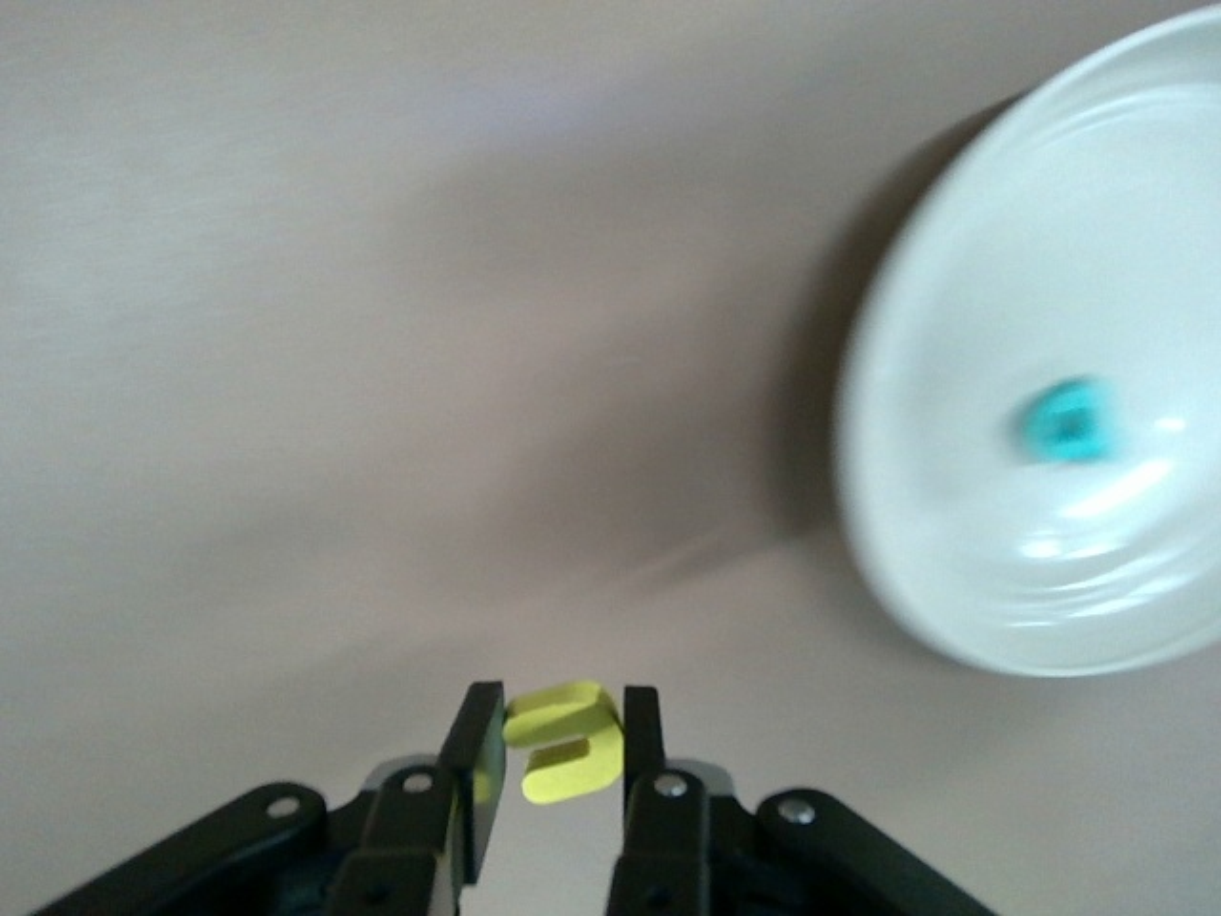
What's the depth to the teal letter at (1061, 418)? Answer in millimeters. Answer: 231 mm.
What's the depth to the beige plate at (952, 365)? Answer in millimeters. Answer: 224 mm.
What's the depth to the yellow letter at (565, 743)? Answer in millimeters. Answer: 145 mm.
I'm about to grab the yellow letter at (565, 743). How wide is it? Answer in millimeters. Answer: 20 mm.
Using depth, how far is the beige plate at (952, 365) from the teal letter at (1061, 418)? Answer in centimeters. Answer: 4.2 cm.
